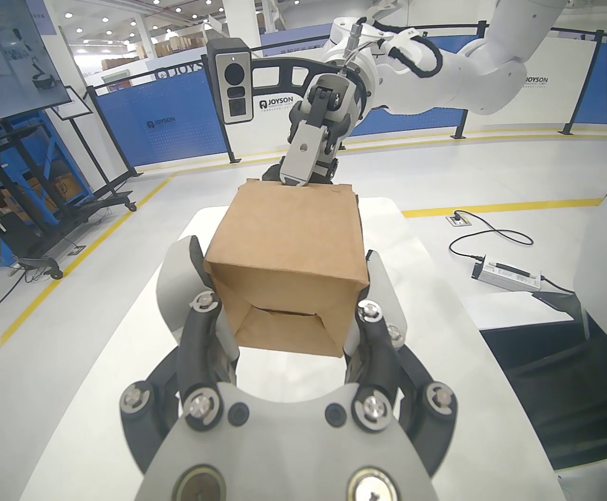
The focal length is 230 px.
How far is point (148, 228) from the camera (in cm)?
194.5
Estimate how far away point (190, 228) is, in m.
0.64
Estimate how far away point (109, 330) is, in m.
1.16
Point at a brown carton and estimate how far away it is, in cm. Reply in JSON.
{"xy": [289, 236], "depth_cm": 12.2}
